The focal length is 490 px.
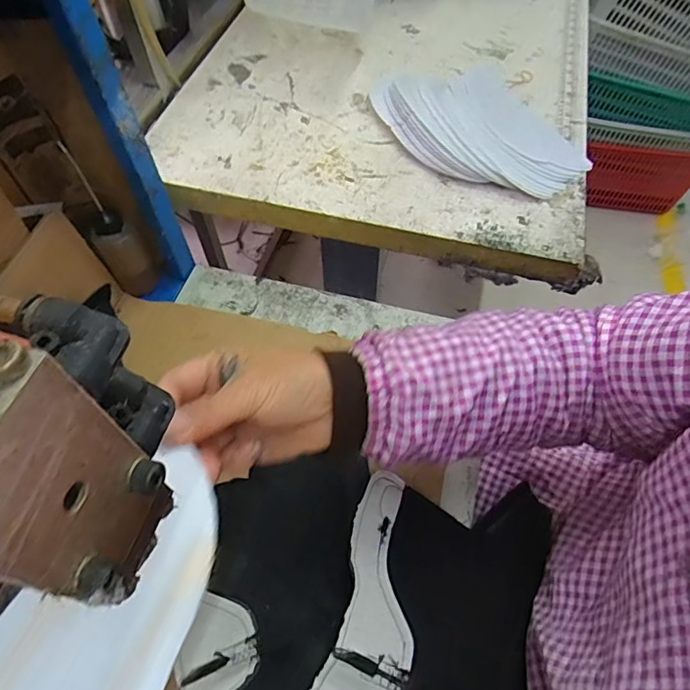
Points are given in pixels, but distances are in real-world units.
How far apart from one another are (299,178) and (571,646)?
512mm

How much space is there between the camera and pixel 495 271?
54.3 centimetres

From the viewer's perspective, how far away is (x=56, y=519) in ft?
0.316

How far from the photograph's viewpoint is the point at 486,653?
0.378 m

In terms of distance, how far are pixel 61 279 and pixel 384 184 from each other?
0.357m

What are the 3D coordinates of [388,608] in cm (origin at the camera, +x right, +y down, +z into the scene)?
(3.2, 19.1, 35.6)

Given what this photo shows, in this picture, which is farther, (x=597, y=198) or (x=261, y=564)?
(x=597, y=198)

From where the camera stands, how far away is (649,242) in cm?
143.7

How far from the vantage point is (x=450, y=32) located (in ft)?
2.456

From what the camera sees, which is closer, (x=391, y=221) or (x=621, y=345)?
(x=621, y=345)

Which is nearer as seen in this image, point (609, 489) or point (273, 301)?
point (609, 489)

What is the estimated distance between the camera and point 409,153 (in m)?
0.591

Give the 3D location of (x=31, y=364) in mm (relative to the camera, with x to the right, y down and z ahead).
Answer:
(-53, 3, 83)

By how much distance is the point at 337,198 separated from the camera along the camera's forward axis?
1.829ft

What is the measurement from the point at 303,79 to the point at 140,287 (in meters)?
0.376

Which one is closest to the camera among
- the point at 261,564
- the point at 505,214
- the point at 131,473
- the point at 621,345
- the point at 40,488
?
the point at 40,488

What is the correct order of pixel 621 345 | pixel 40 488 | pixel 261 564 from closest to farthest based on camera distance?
pixel 40 488 → pixel 621 345 → pixel 261 564

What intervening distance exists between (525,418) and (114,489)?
28.4cm

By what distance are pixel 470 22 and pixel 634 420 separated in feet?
2.266

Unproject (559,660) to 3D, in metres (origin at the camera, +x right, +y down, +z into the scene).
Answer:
(0.145, 0.214, 0.333)

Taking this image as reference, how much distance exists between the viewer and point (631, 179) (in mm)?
1417

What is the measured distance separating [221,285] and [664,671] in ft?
1.687

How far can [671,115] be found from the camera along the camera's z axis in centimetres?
124.2
